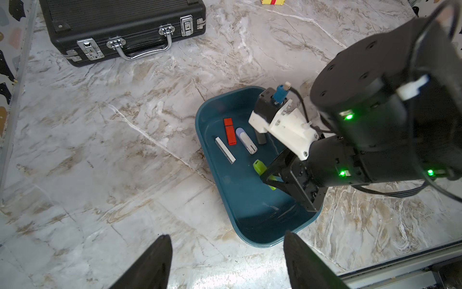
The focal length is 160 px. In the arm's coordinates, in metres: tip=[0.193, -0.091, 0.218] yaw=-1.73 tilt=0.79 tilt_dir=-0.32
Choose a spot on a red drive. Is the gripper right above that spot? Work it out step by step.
Red drive: pixel (228, 121)
Going straight down, the gripper lands at: (210, 215)
Offset right in the picture: about 0.031 m
Offset up in the picture: about 0.168 m
Picture right, in the arm's axes = (cos(yaw), sin(yaw)) = (cos(-1.73), sin(-1.73)) = (-0.159, -0.987)
Picture up, in the arm's axes = (-sin(yaw), cos(yaw)) = (0.987, -0.159)
Move = offset right * picture right + offset up * picture up = 0.031 * (-0.159, -0.987) + 0.168 * (0.987, -0.159) = (0.161, -0.057) m
New position = tip + move = (0.193, -0.091) + (0.161, -0.057) = (0.354, -0.148) m
Distance to move = sqrt(0.161^2 + (-0.057)^2) = 0.171 m
Lined up (within 0.02 m)? 0.171 >= 0.02, so no
